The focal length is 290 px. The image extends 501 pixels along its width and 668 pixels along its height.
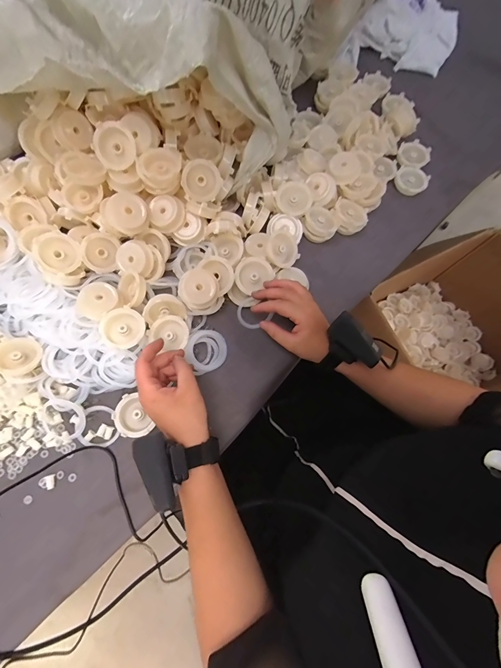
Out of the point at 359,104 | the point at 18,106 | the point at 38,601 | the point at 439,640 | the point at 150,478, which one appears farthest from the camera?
the point at 359,104

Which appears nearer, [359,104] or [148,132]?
[148,132]

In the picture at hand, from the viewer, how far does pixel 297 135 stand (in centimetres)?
50.6

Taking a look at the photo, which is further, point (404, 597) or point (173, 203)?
point (173, 203)

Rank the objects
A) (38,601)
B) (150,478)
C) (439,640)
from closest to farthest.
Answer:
(439,640) < (150,478) < (38,601)

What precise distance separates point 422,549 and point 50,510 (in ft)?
1.29

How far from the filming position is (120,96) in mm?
384

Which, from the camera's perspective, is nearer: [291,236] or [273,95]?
[273,95]

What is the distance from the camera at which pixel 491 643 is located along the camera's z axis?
0.524 feet

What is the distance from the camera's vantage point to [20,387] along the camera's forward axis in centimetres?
36.8

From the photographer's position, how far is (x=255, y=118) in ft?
1.20

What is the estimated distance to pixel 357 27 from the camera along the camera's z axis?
62.3 cm

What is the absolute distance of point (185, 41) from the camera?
0.27 meters

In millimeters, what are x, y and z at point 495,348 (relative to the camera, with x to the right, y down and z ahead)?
(879, 53, 1051)

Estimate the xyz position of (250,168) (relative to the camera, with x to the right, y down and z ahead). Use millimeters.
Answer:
(0, -239, 425)

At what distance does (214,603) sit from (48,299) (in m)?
0.39

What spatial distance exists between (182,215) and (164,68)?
158 millimetres

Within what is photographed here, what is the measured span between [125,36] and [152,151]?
111 millimetres

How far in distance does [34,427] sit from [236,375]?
0.864ft

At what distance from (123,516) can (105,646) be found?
867 millimetres

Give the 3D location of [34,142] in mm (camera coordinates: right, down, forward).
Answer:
(-300, -266, 408)

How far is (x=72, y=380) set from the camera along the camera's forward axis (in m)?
0.38

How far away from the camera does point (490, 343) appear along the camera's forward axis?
41.57 inches
